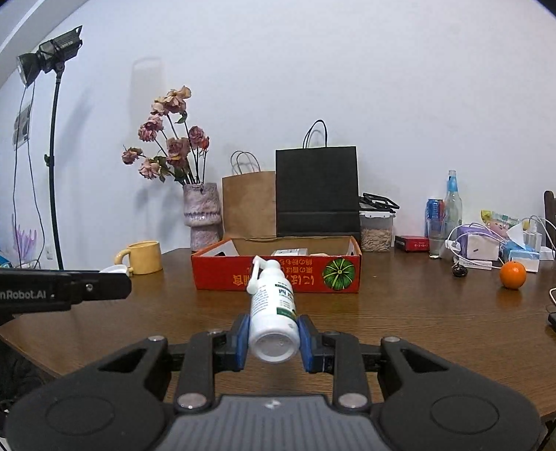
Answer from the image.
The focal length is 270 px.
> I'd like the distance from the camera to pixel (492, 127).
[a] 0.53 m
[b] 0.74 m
b
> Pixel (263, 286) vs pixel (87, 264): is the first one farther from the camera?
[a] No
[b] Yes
a
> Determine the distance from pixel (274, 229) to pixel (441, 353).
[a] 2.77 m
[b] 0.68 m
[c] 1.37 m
b
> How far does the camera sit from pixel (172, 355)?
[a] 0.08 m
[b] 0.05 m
a
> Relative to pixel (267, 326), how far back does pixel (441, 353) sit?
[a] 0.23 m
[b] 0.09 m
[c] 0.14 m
c
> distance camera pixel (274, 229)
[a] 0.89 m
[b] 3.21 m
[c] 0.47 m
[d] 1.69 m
a
